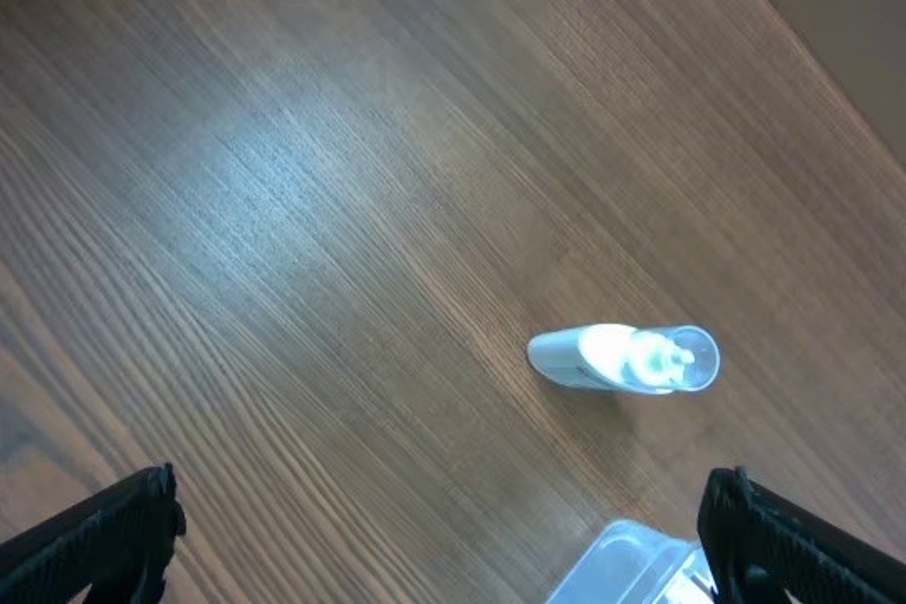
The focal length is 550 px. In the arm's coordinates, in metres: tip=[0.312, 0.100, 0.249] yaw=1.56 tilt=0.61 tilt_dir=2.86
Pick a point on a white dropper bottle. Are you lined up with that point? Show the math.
White dropper bottle: at (606, 354)
Where the gripper would land if lowered straight down: (367, 407)
Error right in the picture ~ 0.118 m
Error up in the picture ~ 0.032 m
Picture right, in the arm's axes = (cos(yaw), sin(yaw)) = (cos(1.56), sin(1.56)) = (0.011, 1.000)
Picture up, in the arm's axes = (-sin(yaw), cos(yaw)) = (-1.000, 0.011)
Move = error right * picture right + error up * picture up = 0.118 * (0.011, 1.000) + 0.032 * (-1.000, 0.011) = (-0.031, 0.118) m
Goal = tip + move = (0.312, 0.100) + (-0.031, 0.118) = (0.281, 0.218) m
Distance to move = sqrt((-0.031)**2 + 0.118**2) = 0.122 m
Lined up (within 0.02 m)? 0.122 >= 0.02, so no
